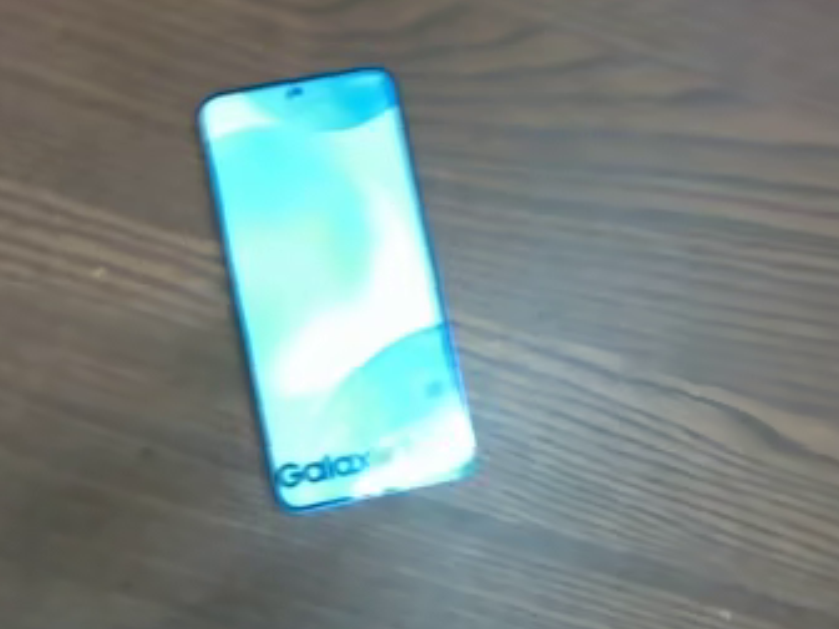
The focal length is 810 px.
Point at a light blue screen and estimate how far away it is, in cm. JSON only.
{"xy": [333, 295], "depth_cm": 29.7}
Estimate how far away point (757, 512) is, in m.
0.32
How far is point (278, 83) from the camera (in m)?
0.30
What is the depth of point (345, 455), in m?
0.30
